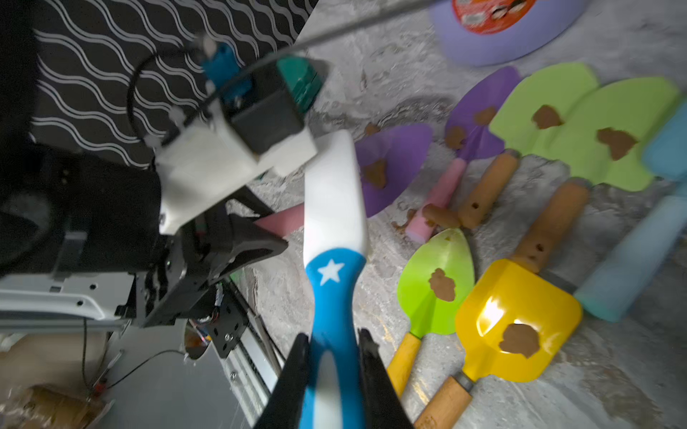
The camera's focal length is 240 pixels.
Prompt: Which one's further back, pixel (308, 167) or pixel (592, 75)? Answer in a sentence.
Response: In terms of distance to the camera, between pixel (308, 167) and pixel (592, 75) the larger belongs to pixel (592, 75).

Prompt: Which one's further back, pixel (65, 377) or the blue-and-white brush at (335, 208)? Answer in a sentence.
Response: In terms of distance to the camera, between pixel (65, 377) and the blue-and-white brush at (335, 208) the larger belongs to pixel (65, 377).

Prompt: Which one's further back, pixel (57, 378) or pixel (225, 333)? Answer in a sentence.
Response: In terms of distance to the camera, between pixel (57, 378) and pixel (225, 333) the larger belongs to pixel (57, 378).

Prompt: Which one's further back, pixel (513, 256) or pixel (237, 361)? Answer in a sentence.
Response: In terms of distance to the camera, between pixel (513, 256) and pixel (237, 361) the larger belongs to pixel (237, 361).

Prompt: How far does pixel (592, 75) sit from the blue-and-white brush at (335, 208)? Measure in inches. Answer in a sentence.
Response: A string stretched from the blue-and-white brush at (335, 208) to pixel (592, 75) would measure 12.0 inches.

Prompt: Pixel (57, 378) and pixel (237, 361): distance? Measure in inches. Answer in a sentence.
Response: The real-world distance between pixel (57, 378) and pixel (237, 361) is approximately 19.0 inches.

